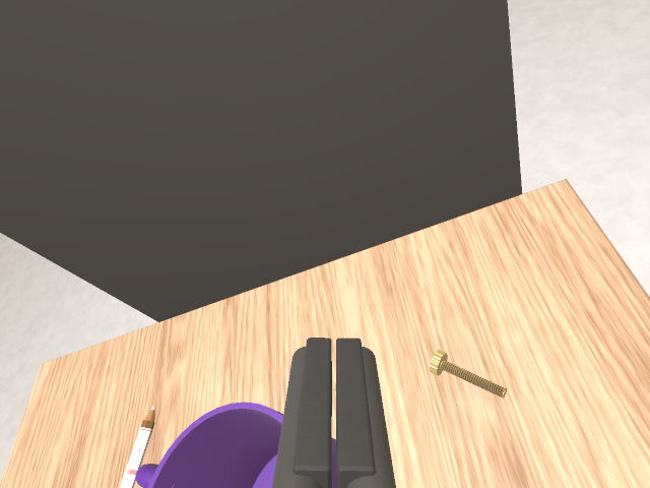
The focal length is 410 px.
Question: Tell me the distance between the camera and the pencil at x=138, y=450.
Answer: 11.8 inches

Question: How far from the camera would you say the surface at x=337, y=308 is?
Answer: 12.0 inches

Question: What is the direct line distance between the bolt at x=464, y=374 and the pencil at x=138, y=450?
Answer: 9.4 inches

Question: Guess how far the bolt at x=464, y=374 is from the lens.
Answer: 9.2 inches

